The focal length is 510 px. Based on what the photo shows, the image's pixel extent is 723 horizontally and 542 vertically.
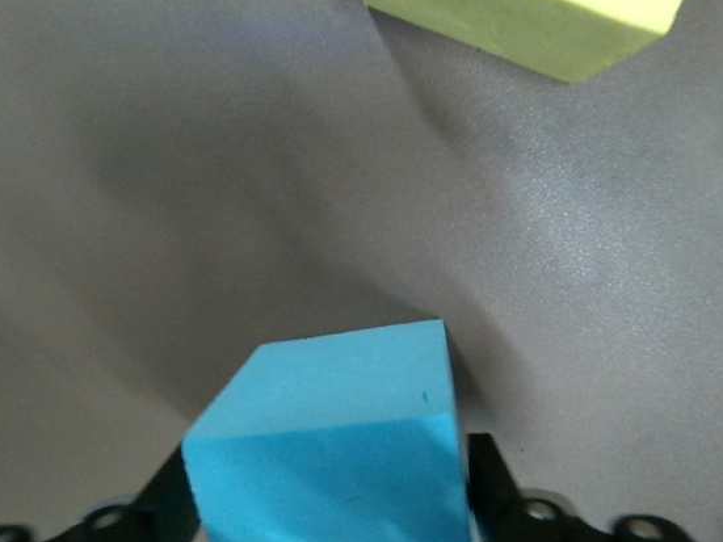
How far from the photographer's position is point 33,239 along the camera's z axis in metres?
0.169

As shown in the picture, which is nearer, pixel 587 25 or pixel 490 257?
pixel 587 25

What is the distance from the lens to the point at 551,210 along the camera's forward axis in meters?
0.145

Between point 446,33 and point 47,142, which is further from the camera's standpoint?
point 47,142

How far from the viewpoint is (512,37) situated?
11.6 cm

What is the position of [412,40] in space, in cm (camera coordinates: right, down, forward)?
(1.4, -6.4, 14.0)

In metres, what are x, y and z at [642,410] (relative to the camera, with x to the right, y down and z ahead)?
(0.087, 0.043, 0.154)

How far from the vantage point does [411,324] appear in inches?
6.13

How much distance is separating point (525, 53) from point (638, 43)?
36 millimetres

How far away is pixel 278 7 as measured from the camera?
0.467ft

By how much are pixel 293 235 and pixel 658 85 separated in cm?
11.1

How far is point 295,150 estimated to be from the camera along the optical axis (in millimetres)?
151

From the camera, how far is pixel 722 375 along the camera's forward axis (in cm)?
14.9

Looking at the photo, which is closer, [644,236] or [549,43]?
[549,43]

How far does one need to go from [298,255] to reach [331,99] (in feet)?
0.156

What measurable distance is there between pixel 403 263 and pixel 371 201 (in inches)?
0.82

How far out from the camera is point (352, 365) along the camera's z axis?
13.0 cm

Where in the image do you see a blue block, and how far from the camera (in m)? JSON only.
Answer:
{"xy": [331, 453], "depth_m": 0.102}
